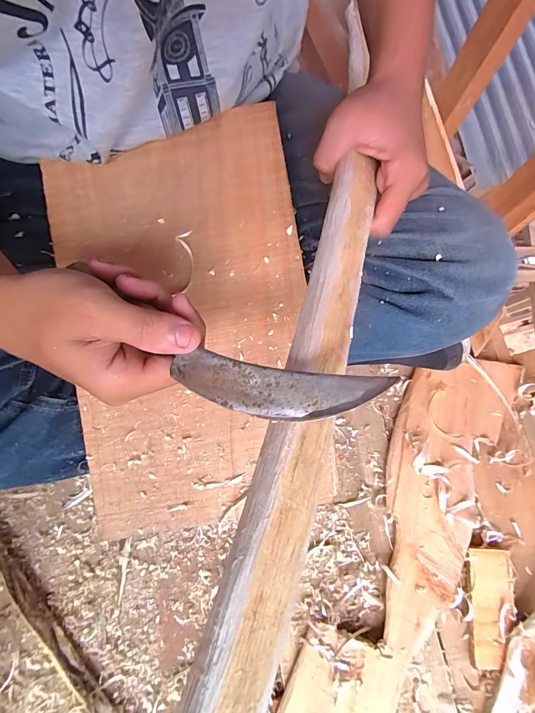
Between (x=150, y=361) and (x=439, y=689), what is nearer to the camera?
(x=150, y=361)

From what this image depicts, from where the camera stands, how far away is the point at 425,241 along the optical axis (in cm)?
27.5

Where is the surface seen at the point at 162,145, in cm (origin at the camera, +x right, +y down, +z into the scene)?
(-8.7, -17.3, 30.2)

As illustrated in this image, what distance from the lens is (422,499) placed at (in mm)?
430

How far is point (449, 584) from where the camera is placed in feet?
1.327

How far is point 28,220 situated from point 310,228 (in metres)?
0.249

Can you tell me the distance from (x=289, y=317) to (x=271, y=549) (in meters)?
0.184

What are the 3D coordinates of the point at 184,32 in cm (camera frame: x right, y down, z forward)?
(-5.4, -21.1, 23.9)

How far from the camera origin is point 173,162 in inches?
11.89

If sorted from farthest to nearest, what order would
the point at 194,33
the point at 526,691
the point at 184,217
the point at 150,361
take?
the point at 526,691 > the point at 184,217 > the point at 194,33 > the point at 150,361

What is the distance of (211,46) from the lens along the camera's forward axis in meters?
0.251

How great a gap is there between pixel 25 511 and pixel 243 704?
416 millimetres

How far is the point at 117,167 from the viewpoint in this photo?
11.94 inches

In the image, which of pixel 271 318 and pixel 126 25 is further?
pixel 271 318

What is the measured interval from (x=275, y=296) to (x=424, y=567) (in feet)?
1.145

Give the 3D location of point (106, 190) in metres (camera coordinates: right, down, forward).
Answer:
(-0.133, -0.137, 0.304)

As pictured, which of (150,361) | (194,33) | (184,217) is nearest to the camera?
(150,361)

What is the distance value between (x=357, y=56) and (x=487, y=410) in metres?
0.567

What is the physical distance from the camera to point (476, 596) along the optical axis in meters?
0.408

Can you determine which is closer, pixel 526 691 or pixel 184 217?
pixel 184 217

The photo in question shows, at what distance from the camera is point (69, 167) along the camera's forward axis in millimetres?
308

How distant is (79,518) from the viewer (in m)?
0.430

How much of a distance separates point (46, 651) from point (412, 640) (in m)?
0.387
